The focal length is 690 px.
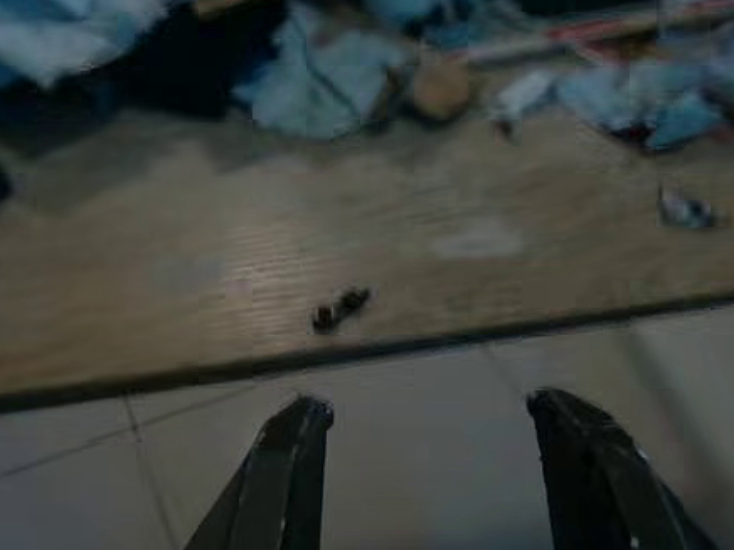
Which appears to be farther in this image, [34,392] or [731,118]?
[731,118]

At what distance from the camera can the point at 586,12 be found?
0.376m

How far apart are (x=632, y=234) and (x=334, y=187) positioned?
11.4 cm

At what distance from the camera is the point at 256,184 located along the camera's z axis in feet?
0.863

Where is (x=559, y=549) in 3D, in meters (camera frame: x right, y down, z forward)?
(0.026, 0.037, 0.089)

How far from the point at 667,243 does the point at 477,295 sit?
82 millimetres

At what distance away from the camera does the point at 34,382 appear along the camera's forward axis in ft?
0.642

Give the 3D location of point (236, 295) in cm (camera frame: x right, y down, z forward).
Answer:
(-4.3, 0.7, 22.5)

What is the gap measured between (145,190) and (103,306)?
56 millimetres

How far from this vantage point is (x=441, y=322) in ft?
0.719

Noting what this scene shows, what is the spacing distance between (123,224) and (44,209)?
0.098 ft

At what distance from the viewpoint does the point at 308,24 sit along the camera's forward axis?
308mm

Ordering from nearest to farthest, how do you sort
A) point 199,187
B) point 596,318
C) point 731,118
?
point 596,318, point 199,187, point 731,118

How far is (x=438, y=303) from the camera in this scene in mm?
224

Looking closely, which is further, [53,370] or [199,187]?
[199,187]

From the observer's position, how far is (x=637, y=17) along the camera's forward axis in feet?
1.221

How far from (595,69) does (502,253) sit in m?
0.143

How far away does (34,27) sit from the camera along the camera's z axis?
25.0 centimetres

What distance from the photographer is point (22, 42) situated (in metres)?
0.244

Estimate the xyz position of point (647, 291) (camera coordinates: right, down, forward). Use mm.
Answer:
(98, 6, 235)

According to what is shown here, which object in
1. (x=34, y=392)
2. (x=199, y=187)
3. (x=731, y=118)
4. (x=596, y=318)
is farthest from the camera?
(x=731, y=118)

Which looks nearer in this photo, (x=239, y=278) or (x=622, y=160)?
(x=239, y=278)

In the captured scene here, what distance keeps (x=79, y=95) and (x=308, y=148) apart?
0.097 meters
